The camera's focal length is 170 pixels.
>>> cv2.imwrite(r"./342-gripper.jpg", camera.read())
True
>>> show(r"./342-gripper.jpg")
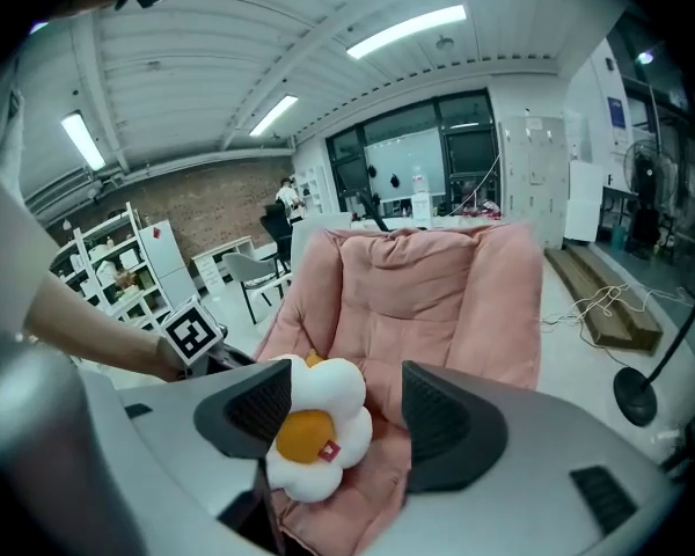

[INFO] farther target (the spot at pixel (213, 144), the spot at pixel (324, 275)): the spot at pixel (213, 144)
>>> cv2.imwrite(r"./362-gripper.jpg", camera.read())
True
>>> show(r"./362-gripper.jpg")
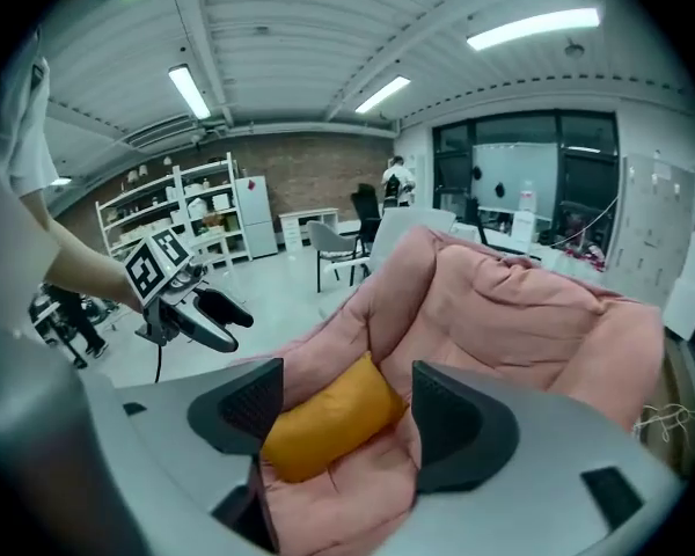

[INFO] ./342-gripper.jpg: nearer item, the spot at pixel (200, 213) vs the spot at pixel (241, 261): the spot at pixel (241, 261)
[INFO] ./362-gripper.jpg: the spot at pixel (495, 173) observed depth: 7.1 ft
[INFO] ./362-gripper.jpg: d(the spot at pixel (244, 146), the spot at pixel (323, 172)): 5.6 ft
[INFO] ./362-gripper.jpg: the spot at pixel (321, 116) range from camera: 8.9 ft
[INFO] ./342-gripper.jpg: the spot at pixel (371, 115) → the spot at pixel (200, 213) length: 12.3 ft
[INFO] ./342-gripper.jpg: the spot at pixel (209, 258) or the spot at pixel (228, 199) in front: the spot at pixel (209, 258)
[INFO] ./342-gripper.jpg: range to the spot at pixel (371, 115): 8.4 ft
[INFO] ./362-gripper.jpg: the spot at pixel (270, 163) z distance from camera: 9.7 ft
